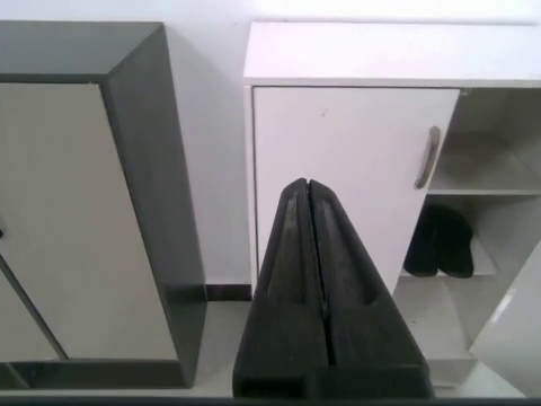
I'd like the distance from the camera to the spot at pixel <58, 337>.
1: 0.737 metres 2: 0.193 metres 3: 0.099 metres 4: 0.378 metres
1
I'd like the distance from the camera to the spot at pixel <241, 51>.
1: 0.419 metres 2: 0.657 metres
2
I'd like the distance from the camera to the spot at pixel <384, 69>.
1: 0.437 metres 2: 0.208 metres
1
I'd like the distance from the camera to the spot at pixel <495, 186>.
1: 1.134 metres 2: 2.197 metres 3: 0.302 metres 4: 0.585 metres
4
I'd like the distance from the camera to the spot at pixel <223, 333>.
1: 0.991 metres 2: 3.808 metres 3: 1.943 metres
1
I'd like the distance from the camera to the spot at pixel <58, 281>.
1: 2.187 metres 2: 0.629 metres 3: 1.173 metres 4: 4.077 metres
2
